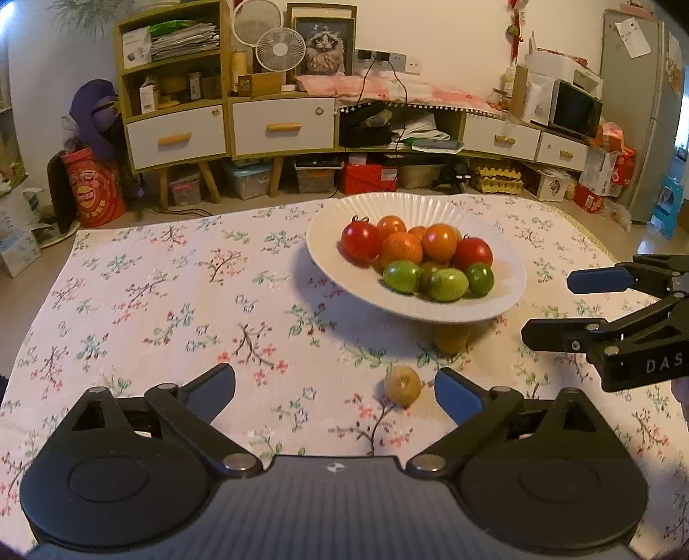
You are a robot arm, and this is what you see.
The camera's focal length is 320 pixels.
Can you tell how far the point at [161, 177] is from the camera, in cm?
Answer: 102.7 cm.
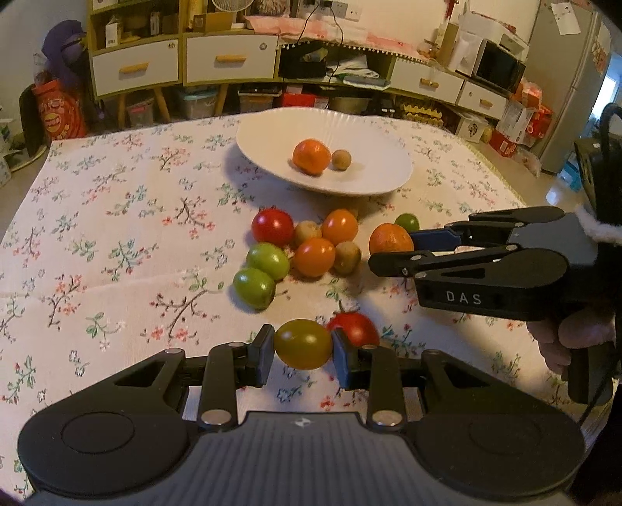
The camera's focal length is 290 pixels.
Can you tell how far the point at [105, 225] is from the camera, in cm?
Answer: 24.3 cm.
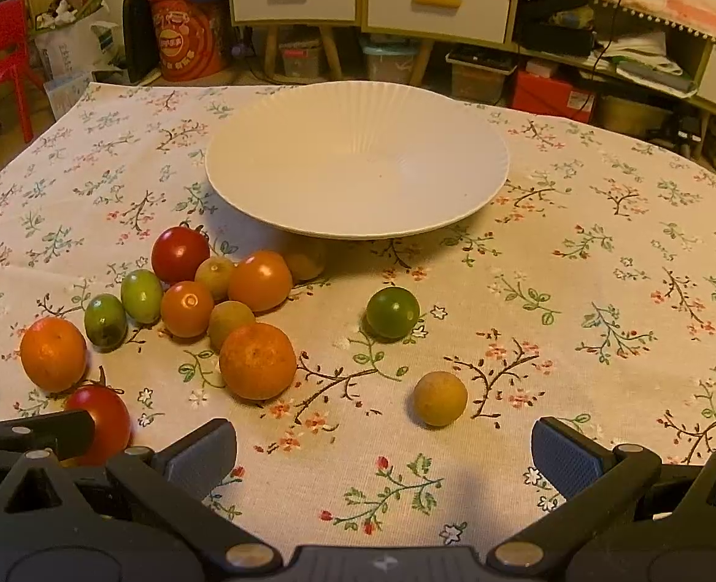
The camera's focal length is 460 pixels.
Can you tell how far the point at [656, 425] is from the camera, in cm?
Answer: 19.2 cm.
